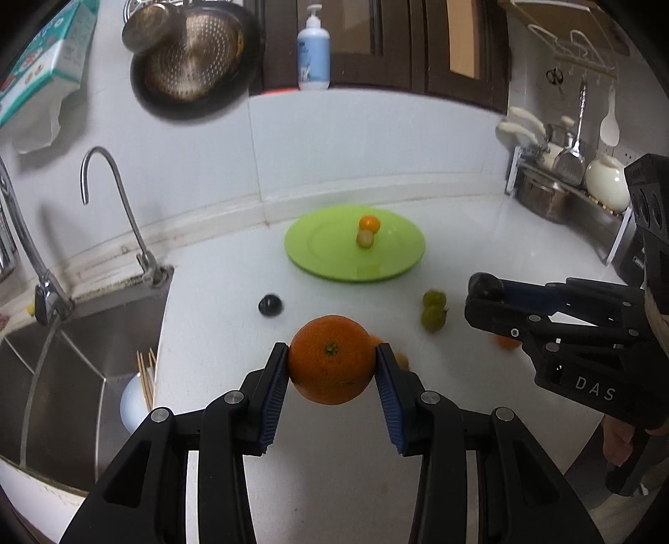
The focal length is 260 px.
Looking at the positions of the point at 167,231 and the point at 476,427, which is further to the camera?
the point at 167,231

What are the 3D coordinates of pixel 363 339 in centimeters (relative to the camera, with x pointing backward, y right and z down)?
(-10.7, 1.4, 2.3)

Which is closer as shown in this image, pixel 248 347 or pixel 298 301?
pixel 248 347

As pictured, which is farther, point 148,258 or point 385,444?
point 148,258

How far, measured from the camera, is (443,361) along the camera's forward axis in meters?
0.242

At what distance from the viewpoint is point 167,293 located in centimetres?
35.0

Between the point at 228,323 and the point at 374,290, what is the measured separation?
18.8cm

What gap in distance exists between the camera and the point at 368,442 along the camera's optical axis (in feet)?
0.607

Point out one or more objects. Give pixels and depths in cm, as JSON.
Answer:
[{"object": "large orange", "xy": [332, 359], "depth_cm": 9.4}, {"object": "small dark fruit", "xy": [269, 304], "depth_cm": 28.5}]

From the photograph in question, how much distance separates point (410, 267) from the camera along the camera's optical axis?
334 millimetres

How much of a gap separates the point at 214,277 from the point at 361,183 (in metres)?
0.345

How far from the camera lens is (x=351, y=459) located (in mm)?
175

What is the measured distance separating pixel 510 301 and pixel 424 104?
49.4 centimetres

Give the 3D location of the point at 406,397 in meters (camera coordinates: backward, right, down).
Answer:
(-0.078, 0.025, 0.038)

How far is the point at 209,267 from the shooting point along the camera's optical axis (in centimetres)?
38.3

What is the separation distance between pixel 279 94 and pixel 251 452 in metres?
0.474

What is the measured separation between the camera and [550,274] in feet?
1.127

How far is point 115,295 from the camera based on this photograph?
35.7 cm
